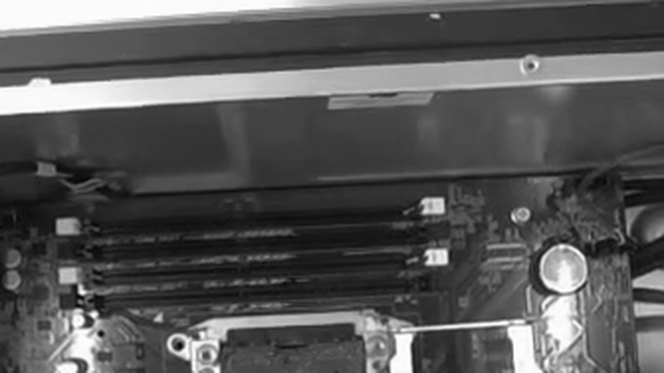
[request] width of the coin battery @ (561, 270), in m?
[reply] 0.022 meters
